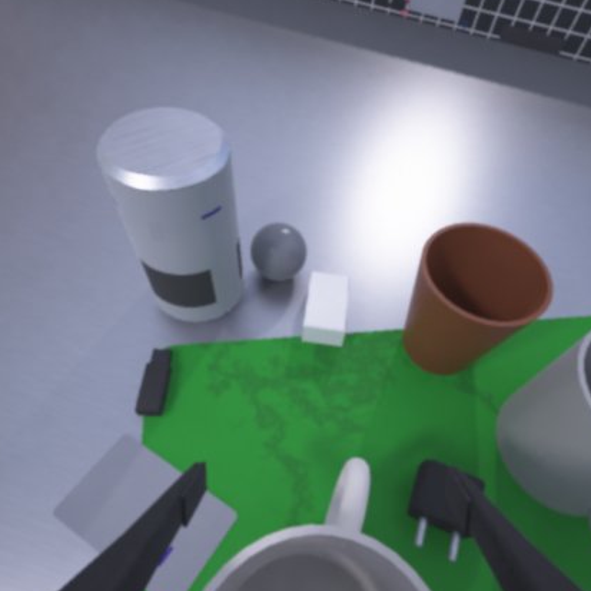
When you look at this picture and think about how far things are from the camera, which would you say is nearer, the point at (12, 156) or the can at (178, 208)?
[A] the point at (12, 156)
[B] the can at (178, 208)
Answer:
[B] the can at (178, 208)
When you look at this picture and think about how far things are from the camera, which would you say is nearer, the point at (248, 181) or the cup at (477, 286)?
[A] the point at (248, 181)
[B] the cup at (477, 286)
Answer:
[B] the cup at (477, 286)
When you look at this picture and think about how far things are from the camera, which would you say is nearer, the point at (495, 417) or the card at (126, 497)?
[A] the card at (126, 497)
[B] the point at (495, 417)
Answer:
[A] the card at (126, 497)
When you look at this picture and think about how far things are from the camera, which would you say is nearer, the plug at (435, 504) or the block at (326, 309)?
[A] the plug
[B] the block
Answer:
[A] the plug
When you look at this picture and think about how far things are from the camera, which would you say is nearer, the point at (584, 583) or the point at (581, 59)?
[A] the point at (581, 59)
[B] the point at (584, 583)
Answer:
[B] the point at (584, 583)
